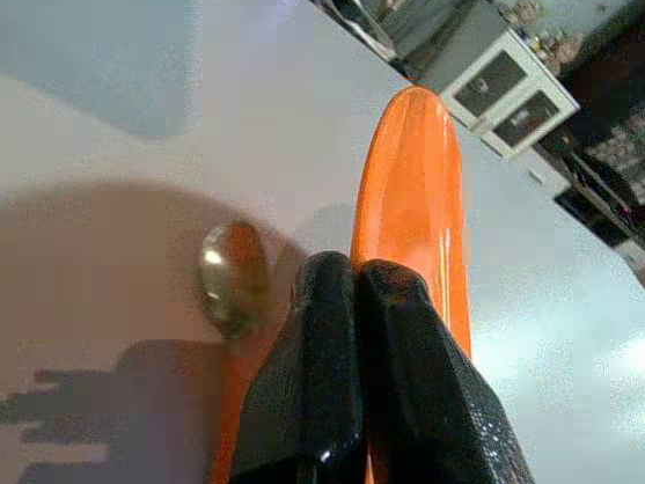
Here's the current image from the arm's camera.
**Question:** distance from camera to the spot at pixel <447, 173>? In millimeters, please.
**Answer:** 208

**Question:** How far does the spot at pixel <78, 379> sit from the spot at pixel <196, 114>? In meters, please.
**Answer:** 0.198

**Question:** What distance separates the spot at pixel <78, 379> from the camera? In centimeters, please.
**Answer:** 15.0

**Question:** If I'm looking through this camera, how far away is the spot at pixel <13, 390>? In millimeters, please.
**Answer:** 137

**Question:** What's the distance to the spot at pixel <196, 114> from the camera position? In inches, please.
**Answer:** 11.9

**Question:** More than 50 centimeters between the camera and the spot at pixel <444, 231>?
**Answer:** no

